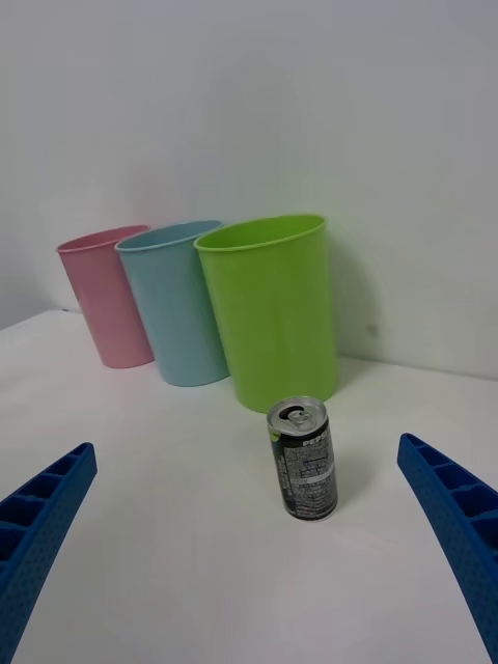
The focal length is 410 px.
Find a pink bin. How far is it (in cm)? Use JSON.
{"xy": [93, 268], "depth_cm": 64.6}
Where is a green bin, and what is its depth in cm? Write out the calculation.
Location: (272, 301)
Edge pixels: (217, 323), (330, 302)
Span in pixels = √((330 − 217)² + (323 − 302)²) = 115 px
Physical span ≈ 14.1 cm
Depth = focal length × physical span ÷ span in pixels = 410 × 14.1 ÷ 115 = 50.3 cm
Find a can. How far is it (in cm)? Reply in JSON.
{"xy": [301, 441], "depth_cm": 33.1}
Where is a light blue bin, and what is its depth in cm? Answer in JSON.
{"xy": [166, 280], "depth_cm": 55.6}
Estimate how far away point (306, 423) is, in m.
0.339
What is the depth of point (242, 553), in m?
0.354
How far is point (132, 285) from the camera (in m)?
0.590
